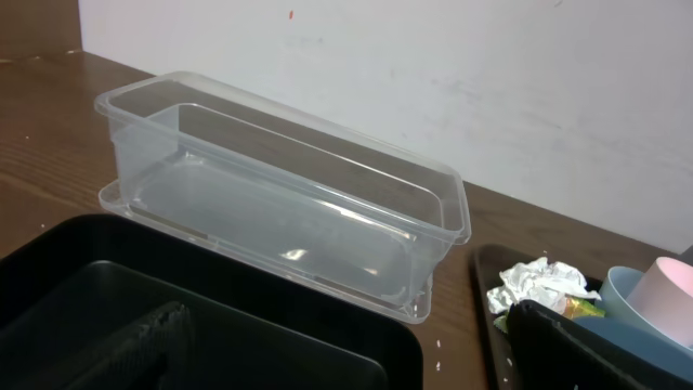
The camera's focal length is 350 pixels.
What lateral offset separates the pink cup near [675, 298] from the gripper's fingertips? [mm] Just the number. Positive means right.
+315

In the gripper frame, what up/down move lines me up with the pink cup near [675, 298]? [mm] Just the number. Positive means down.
+164

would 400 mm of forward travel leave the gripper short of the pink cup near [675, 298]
no

